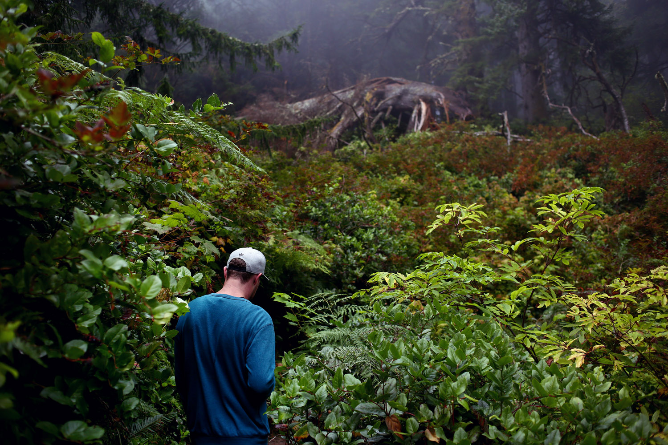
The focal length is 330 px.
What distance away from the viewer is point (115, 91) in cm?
130

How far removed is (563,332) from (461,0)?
23.0 meters

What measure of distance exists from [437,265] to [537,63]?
62.8 ft

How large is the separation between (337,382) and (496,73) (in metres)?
20.2

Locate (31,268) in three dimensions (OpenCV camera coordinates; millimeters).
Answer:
(-811, 124, 895)

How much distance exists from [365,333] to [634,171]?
883 centimetres

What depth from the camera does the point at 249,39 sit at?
23078 mm

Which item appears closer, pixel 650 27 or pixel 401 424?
pixel 401 424

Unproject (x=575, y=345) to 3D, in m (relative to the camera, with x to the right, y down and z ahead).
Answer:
(1.79, 0.91, 2.47)

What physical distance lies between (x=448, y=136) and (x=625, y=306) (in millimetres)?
10467

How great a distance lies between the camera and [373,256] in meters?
4.77

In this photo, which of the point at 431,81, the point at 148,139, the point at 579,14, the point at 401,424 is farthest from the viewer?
the point at 431,81

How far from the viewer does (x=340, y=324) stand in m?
2.56

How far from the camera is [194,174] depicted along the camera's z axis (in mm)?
3596

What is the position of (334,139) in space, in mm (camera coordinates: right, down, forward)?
(29, -3581, 14398)

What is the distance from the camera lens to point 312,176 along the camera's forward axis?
6.29m

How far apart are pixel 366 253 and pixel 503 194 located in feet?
15.9

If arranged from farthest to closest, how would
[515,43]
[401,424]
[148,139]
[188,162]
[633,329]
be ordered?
1. [515,43]
2. [188,162]
3. [633,329]
4. [401,424]
5. [148,139]

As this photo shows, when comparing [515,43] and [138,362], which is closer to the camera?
[138,362]

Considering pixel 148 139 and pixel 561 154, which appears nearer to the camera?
pixel 148 139

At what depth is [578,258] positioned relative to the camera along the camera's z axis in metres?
5.38

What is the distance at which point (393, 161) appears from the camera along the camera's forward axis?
10.3 meters

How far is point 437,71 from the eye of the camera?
2458 centimetres
